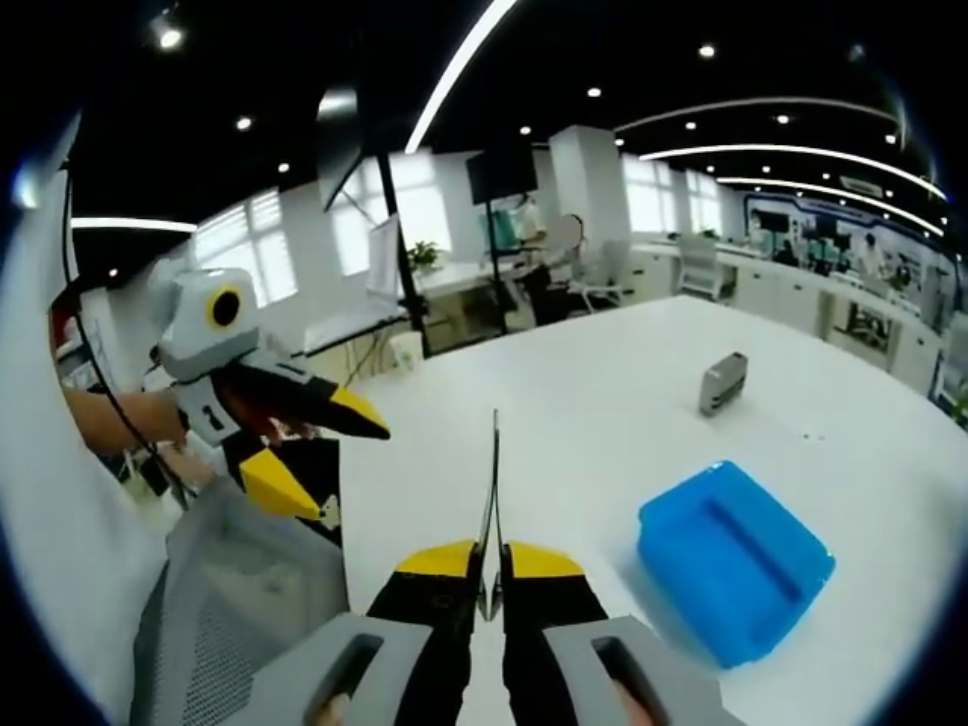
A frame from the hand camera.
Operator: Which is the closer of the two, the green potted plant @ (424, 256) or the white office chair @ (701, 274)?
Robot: white office chair
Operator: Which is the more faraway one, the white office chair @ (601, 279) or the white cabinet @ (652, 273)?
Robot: white cabinet
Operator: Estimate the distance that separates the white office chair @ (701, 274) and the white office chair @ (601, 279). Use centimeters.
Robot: 109.4
